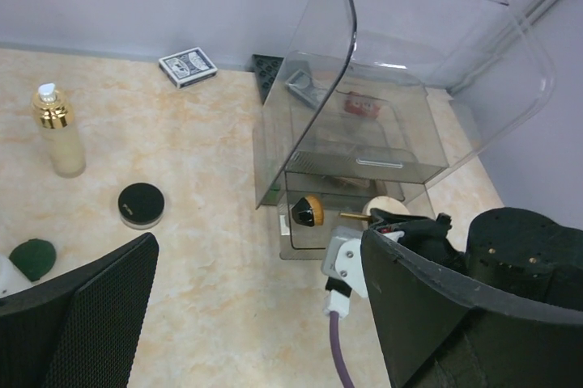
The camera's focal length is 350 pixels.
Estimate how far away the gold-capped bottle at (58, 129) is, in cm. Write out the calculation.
True span ≈ 4.1 cm
Edges: (43, 136), (76, 123)
Span in the image = √((76 - 43)² + (136 - 123)²) = 35 px
Distance = focal length · true span / span in the image = 350 · 4.1 / 35 = 41.0 cm
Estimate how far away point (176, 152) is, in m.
0.571
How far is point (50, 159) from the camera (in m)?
0.466
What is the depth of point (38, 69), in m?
0.570
